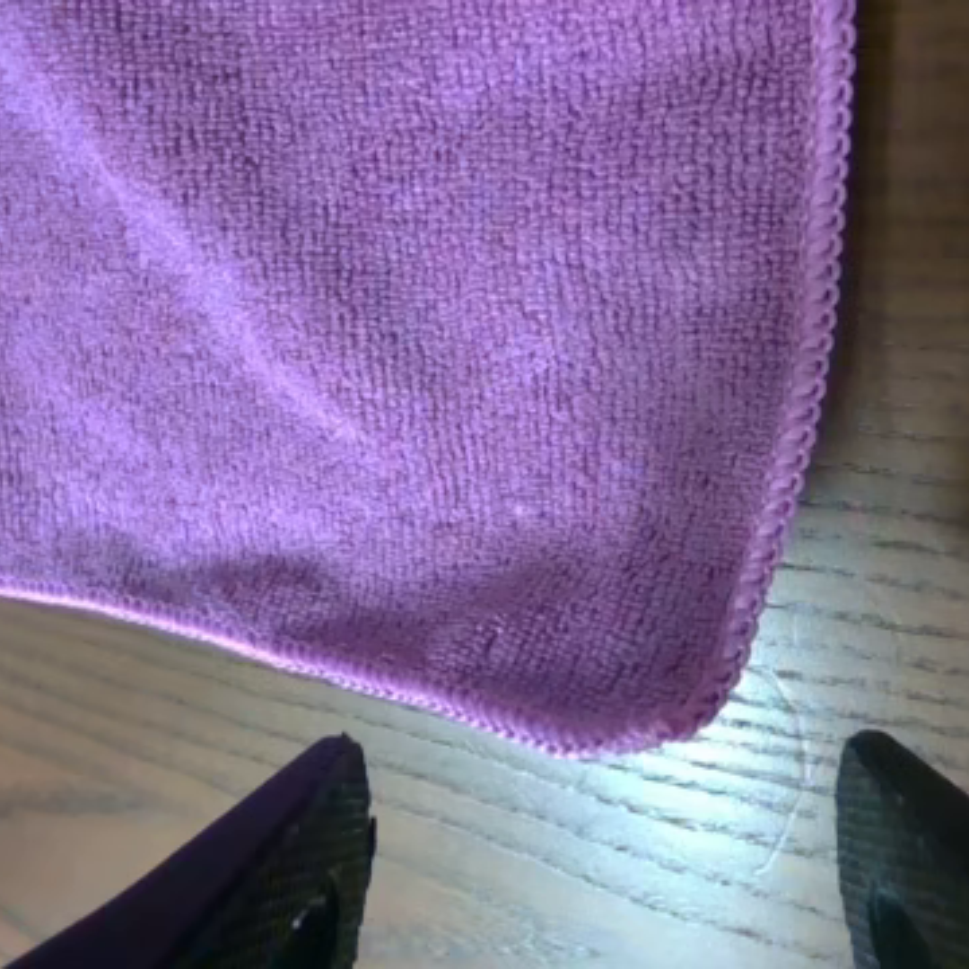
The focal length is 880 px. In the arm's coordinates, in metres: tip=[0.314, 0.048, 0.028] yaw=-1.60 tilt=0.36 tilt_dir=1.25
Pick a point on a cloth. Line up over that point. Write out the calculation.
Cloth: at (286, 308)
Where the gripper would land: (621, 747)
Offset right in the image ≈ -0.059 m
Offset up in the image ≈ 0.046 m
Image right, in the arm's axes = (cos(yaw), sin(yaw)) = (cos(-1.60), sin(-1.60)) = (-0.029, -1.000)
Image up, in the arm's axes = (-sin(yaw), cos(yaw)) = (1.000, -0.029)
Move = offset right × image right + offset up × image up = -0.059 × (-0.029, -1.000) + 0.046 × (1.000, -0.029) = (0.048, 0.058) m
New position = tip + move = (0.314, 0.048) + (0.048, 0.058) = (0.362, 0.106) m
Length of the move = √(0.048² + 0.058²) = 0.075 m
Lined up before moving (within 0.02 m)? 0.075 ≥ 0.02, so no
